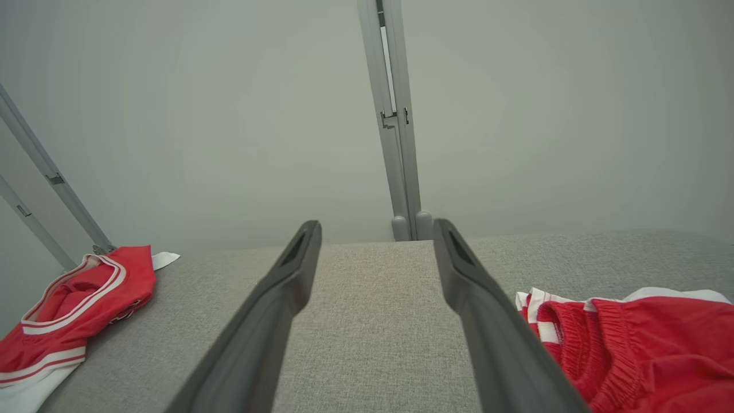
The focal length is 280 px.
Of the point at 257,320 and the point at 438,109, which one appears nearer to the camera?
the point at 257,320

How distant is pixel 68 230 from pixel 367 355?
36.82 inches

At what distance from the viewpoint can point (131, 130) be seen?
0.62m

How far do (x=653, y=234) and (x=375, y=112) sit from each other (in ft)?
1.51

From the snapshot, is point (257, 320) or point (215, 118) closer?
point (257, 320)

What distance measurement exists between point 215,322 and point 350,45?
1.584 ft

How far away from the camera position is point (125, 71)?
1.852 ft

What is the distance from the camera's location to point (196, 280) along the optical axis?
392 millimetres

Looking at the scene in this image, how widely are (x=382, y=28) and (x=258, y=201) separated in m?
0.46

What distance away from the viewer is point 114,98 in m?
0.59

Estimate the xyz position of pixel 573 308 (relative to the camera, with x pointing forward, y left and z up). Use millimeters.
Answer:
(230, -173, -86)

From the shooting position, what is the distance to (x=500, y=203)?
0.62m

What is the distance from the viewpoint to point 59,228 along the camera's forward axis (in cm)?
70.1

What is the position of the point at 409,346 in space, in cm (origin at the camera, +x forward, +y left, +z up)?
(24.9, -3.9, -12.5)

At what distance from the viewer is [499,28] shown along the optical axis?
460 millimetres

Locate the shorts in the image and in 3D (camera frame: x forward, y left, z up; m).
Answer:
(643, 343), at (0.185, -0.192, -0.096)

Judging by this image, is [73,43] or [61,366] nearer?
[61,366]

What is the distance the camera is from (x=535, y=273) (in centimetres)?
30.4
